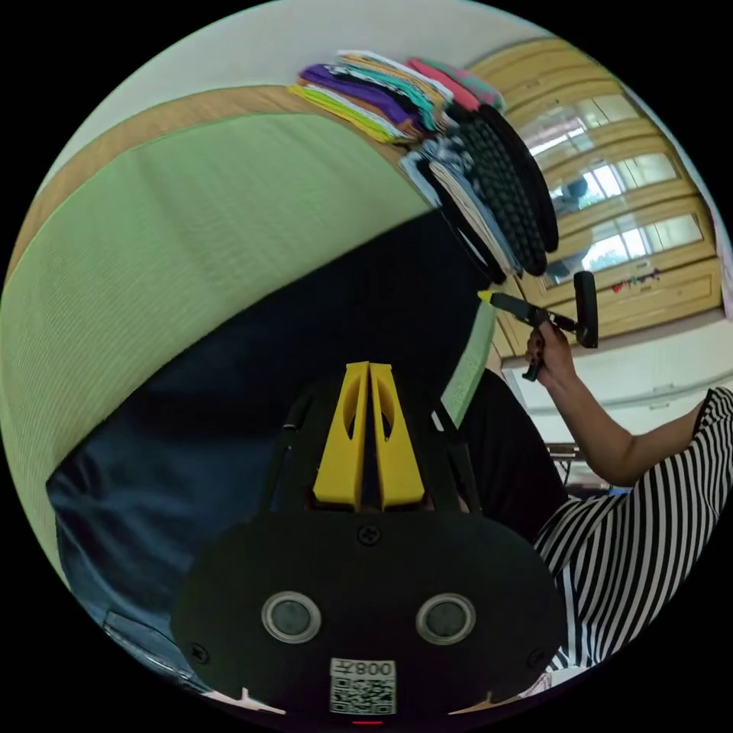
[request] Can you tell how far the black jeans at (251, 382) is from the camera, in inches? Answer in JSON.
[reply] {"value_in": 7.1}
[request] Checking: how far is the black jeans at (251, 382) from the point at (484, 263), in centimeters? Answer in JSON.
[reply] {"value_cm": 59.9}
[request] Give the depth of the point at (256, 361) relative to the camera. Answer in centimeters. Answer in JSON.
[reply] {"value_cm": 18.7}
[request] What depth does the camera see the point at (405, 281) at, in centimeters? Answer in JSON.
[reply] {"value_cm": 30.5}
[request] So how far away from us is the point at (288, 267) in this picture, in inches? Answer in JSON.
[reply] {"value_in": 9.0}
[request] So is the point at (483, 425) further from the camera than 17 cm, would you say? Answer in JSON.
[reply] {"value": true}
